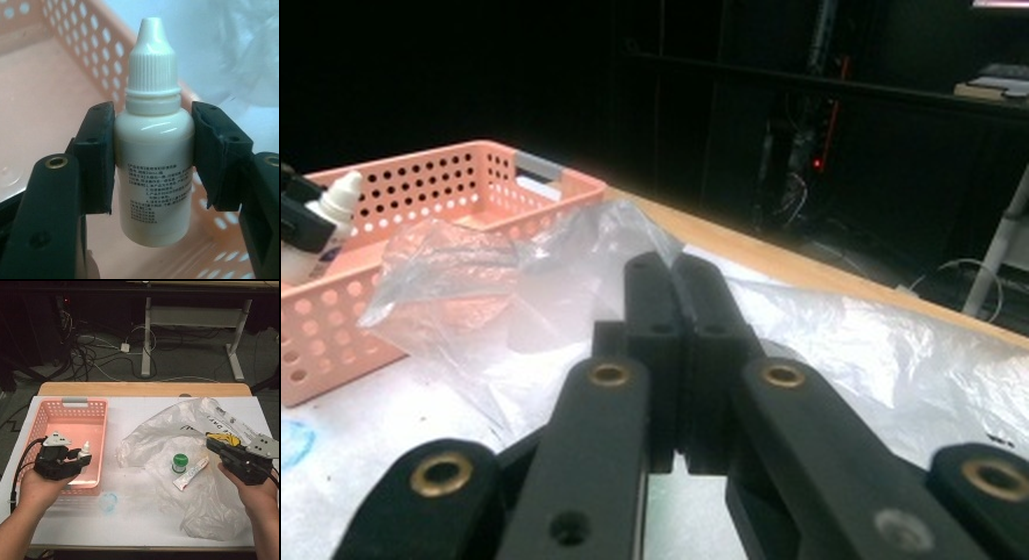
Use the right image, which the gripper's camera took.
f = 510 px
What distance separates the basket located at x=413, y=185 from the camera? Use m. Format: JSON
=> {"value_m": 0.510}
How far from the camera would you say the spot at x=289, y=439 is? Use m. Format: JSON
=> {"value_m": 0.288}
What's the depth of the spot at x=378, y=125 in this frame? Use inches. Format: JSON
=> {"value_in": 41.2}
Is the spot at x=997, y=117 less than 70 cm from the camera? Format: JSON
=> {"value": false}
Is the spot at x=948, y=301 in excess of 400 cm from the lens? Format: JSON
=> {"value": false}
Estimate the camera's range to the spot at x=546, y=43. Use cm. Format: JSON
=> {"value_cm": 137.0}
